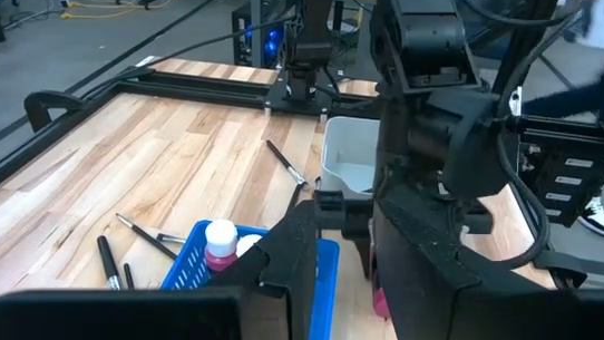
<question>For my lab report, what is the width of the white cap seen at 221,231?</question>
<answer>Probably around 1.0 inches.</answer>
